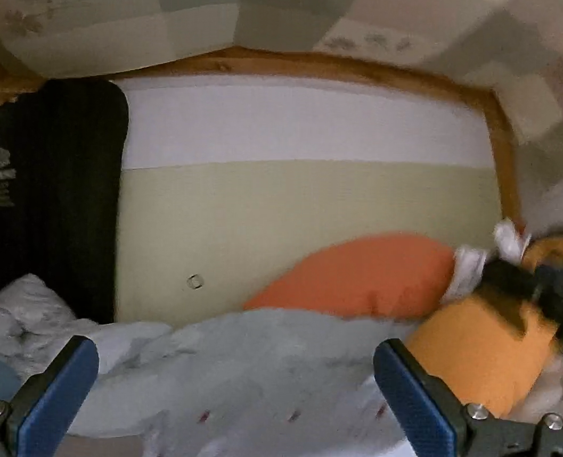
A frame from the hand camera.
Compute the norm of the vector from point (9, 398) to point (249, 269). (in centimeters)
69.6 centimeters
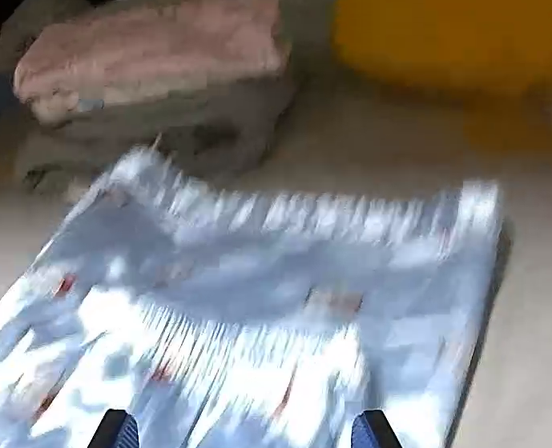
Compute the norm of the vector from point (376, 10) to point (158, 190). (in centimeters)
26.9 centimeters
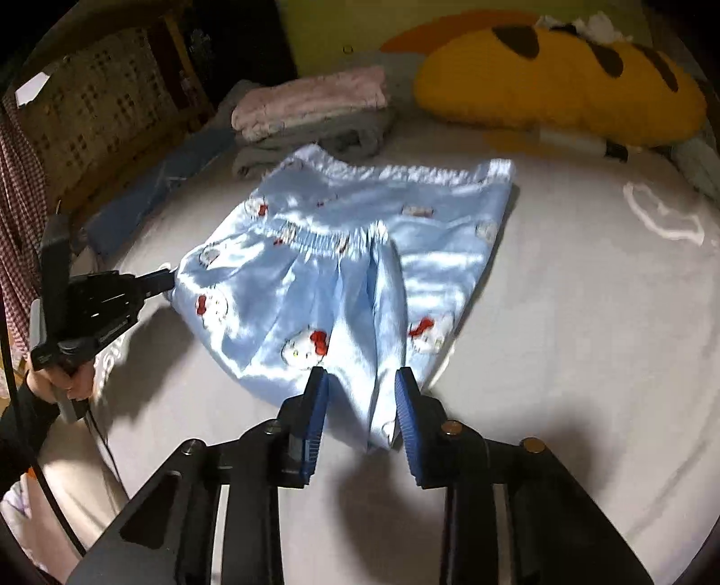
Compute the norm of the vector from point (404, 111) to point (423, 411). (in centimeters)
64.0 centimeters
